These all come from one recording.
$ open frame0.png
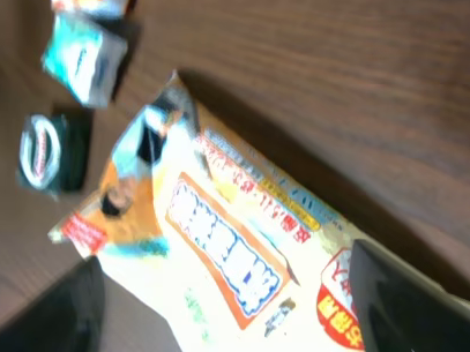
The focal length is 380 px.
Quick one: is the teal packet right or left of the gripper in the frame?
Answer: Left
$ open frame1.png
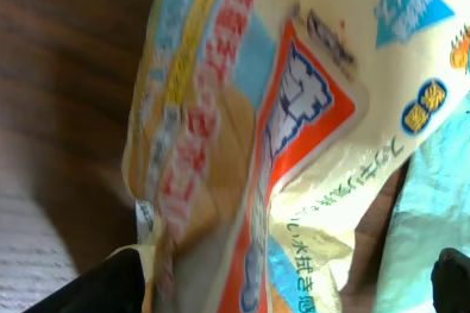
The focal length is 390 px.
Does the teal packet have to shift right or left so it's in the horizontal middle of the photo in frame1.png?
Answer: Left
